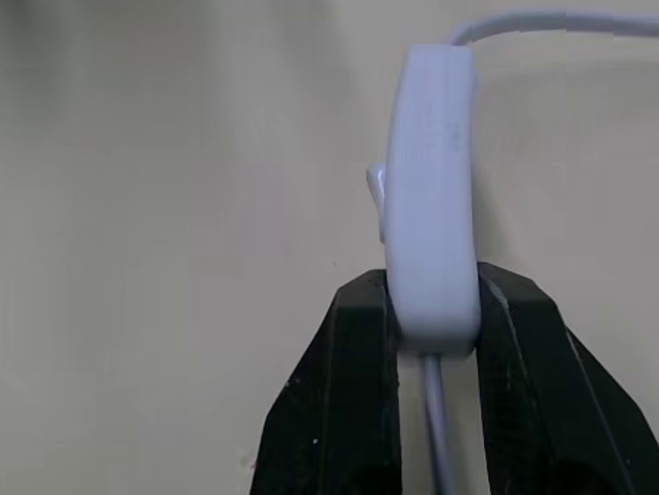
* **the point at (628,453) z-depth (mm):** 60
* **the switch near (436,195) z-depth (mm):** 86
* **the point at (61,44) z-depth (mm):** 182
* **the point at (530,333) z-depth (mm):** 70
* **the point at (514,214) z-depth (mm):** 140
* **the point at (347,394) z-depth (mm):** 67
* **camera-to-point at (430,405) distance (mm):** 91
